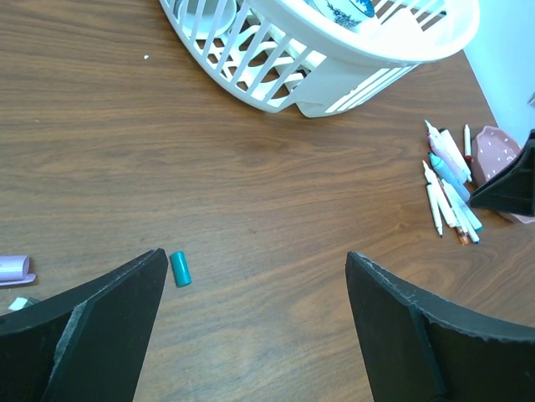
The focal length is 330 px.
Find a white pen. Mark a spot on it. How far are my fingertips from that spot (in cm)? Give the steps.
Where the fingertips would meet: pixel (254, 257), depth ~ 14.8 cm
White pen: pixel (431, 179), depth ~ 51.0 cm
Forward = object depth - fingertip depth = 51.0 - 14.8 = 36.2 cm
Right of the fingertips ~ 25.8 cm
Down from the fingertips ~ -6.2 cm
Straight-line distance = sqrt(forward**2 + right**2 + down**2) = sqrt(36.2**2 + 25.8**2 + (-6.2)**2) = 44.9 cm
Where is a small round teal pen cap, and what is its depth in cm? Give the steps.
Location: (179, 264)
Opposite edges: (176, 252), (184, 286)
Size in pixels = sqrt((184 - 176)**2 + (286 - 252)**2) = 35 px
Real size ~ 3.1 cm
Depth = focal length * real size / size in pixels = 330 * 3.1 / 35 = 29.2 cm
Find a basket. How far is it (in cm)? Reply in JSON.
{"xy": [276, 54], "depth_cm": 30.7}
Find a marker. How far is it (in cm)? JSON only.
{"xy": [466, 129], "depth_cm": 61.8}
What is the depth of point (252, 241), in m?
0.345
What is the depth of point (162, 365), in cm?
27.2
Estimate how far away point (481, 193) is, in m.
0.466
